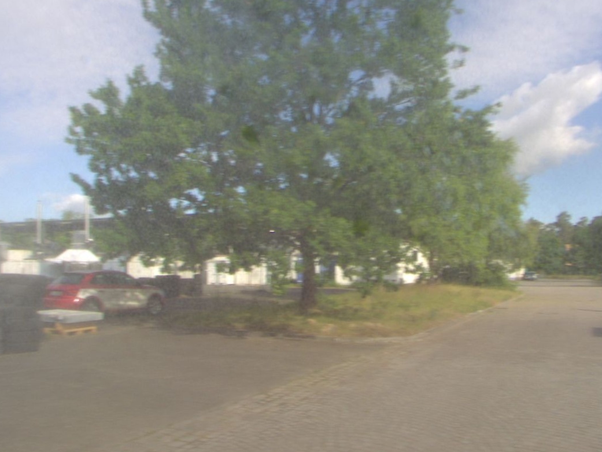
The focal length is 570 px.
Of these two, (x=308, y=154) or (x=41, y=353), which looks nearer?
(x=41, y=353)

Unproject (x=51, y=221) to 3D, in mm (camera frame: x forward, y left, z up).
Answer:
(71741, 31098, 371)

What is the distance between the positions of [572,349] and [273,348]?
6.00 meters

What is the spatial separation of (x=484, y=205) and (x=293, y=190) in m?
17.9

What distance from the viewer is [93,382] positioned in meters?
7.59

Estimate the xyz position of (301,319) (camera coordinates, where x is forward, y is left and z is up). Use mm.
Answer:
(14855, -10, -2362)

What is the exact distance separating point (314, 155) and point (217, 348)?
18.3 ft

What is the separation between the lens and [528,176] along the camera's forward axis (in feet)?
127

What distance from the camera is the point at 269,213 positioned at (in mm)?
10671

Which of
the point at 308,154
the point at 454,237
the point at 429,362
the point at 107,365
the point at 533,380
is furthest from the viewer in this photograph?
the point at 454,237

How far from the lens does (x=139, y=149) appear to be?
1324 cm

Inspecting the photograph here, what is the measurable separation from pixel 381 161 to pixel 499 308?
16.2 m

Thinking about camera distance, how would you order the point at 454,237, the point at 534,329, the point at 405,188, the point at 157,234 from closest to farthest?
the point at 405,188 → the point at 534,329 → the point at 157,234 → the point at 454,237

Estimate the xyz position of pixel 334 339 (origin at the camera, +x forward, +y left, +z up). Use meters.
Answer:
(12.76, -0.76, -2.48)

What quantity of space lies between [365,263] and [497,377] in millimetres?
4933

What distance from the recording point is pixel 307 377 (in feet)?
27.5

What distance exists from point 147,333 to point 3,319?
385 centimetres

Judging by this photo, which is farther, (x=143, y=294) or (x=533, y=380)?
(x=143, y=294)

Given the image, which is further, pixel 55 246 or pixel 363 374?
pixel 55 246

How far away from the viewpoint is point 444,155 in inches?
524

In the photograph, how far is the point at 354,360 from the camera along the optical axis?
10025mm

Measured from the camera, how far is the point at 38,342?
10.5 metres

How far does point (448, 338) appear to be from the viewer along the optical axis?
1362 centimetres
